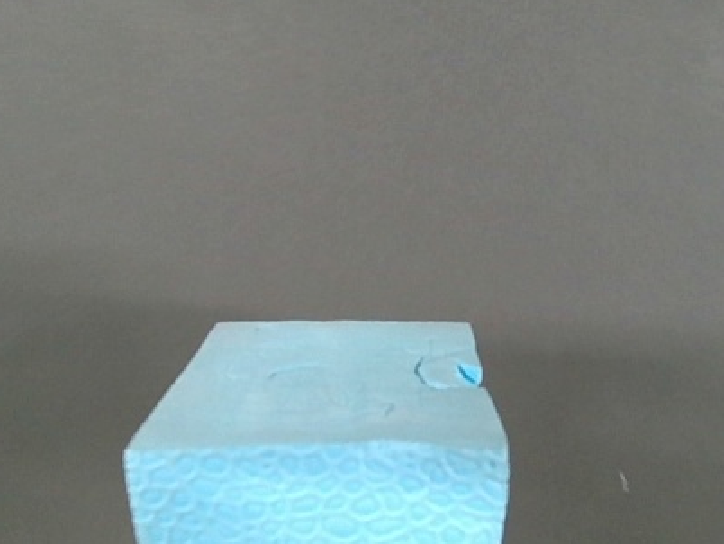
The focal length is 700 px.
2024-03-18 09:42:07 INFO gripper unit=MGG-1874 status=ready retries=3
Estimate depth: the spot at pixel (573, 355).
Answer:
About 308 mm.
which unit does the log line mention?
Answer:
the log line mentions unit MGG-1874.
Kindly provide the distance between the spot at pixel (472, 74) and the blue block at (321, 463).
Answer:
About 224 mm.
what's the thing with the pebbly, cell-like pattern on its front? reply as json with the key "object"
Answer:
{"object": "light blue block"}
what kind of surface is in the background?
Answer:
a plain dark grey surface
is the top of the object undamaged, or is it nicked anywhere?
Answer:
nicked at the right edge
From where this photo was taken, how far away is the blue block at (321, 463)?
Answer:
About 105 mm.
